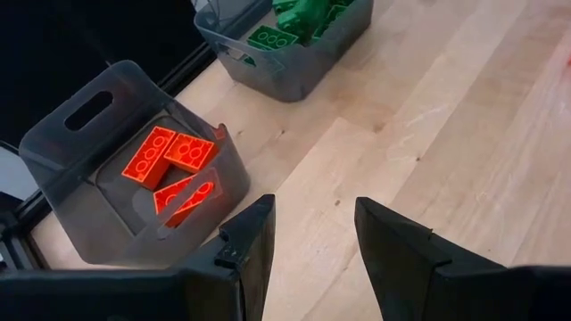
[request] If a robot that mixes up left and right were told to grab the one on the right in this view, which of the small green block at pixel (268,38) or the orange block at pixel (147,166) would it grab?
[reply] the orange block
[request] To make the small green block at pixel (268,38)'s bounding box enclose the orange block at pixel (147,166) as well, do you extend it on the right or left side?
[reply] left
